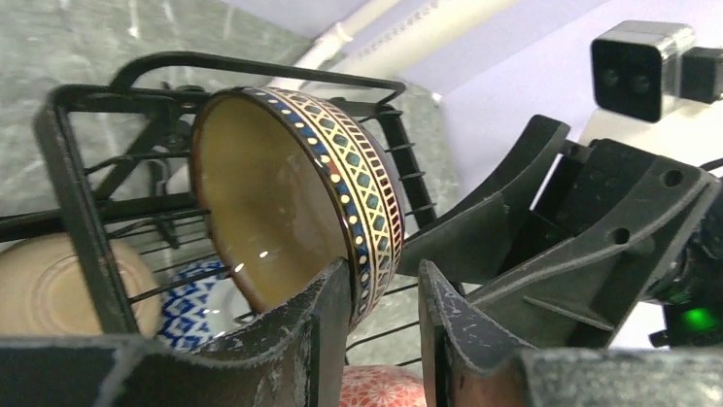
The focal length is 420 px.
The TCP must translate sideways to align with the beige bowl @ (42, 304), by eight inches left.
